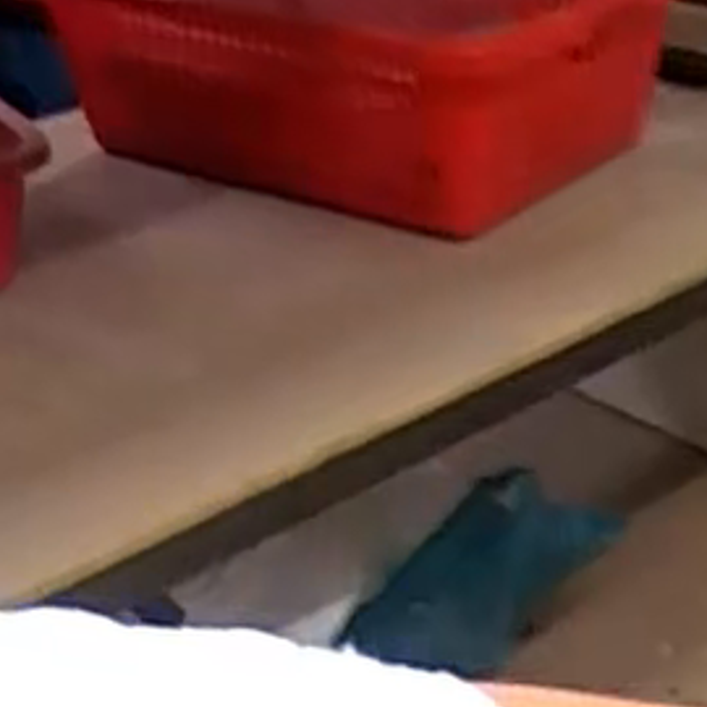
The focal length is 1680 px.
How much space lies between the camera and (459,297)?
104.8 centimetres

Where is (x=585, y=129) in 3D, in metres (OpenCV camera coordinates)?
(0.166, -0.161, 1.196)

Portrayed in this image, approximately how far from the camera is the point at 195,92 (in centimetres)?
126.5

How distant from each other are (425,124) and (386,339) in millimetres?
150

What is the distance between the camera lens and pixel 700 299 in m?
1.065

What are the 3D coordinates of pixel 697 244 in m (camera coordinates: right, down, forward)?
(0.223, -0.071, 1.074)

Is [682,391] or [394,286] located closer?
[394,286]

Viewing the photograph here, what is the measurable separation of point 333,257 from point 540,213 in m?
0.146

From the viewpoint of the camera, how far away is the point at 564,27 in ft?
3.501

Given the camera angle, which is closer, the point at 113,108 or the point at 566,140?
the point at 566,140

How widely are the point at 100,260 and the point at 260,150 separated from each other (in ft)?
0.554

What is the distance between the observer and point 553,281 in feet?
3.371

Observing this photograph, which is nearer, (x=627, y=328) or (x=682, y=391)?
(x=627, y=328)

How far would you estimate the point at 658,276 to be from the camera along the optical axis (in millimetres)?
1044

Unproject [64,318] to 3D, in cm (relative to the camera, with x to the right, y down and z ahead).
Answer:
(-20.0, -2.5, 118.3)

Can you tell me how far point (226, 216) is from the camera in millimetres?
1184

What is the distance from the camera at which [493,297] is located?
41.04 inches

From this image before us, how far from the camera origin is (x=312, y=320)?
1098mm

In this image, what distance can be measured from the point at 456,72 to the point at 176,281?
9.56 inches

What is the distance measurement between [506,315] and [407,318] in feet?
0.224

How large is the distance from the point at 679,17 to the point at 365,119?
306 millimetres
